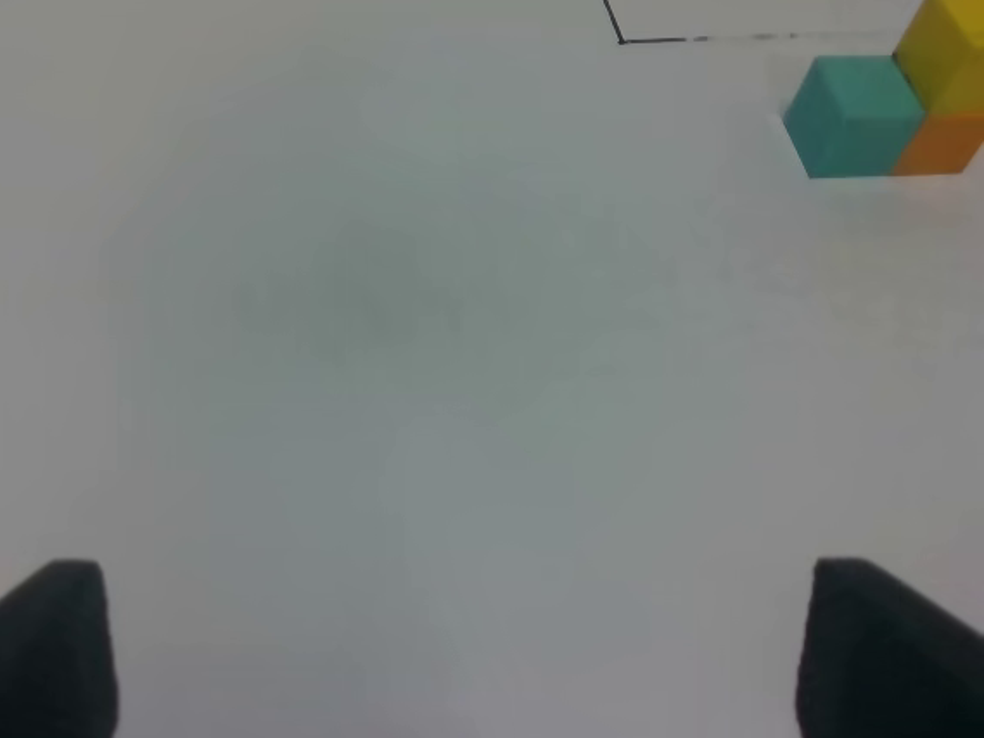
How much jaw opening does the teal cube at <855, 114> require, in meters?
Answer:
0.062 m
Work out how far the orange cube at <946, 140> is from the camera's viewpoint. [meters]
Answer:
0.488 m
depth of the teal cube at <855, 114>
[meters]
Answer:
0.469 m
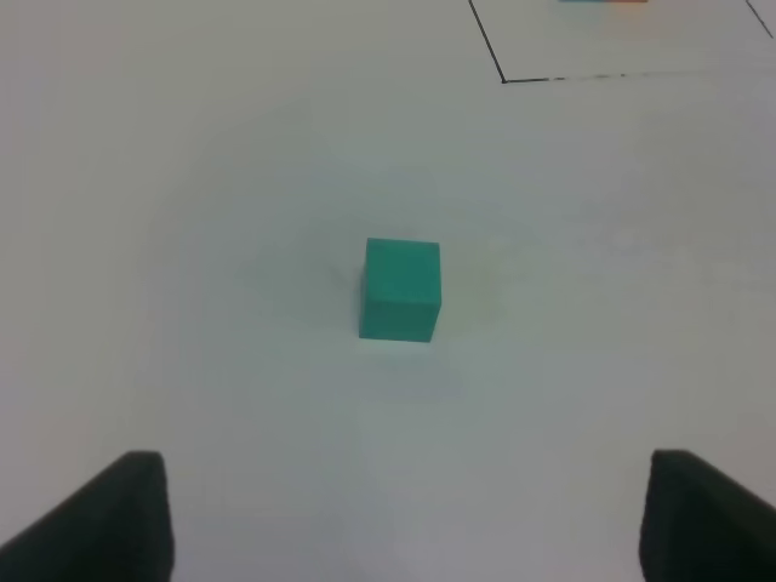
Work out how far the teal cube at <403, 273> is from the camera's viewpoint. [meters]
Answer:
0.378 m
